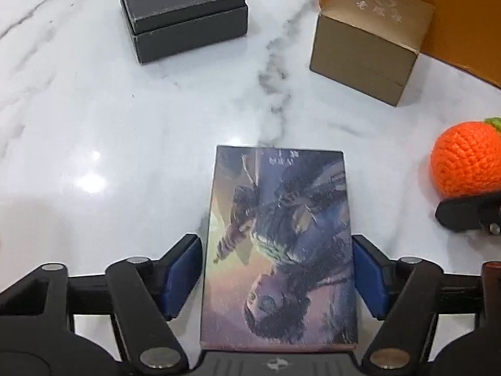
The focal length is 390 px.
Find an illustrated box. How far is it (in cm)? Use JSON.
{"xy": [281, 251], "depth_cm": 13.7}
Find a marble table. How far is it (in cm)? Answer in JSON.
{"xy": [40, 125], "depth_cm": 19.5}
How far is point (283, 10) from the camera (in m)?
0.268
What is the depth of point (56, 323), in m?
0.064
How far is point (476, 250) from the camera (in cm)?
17.1
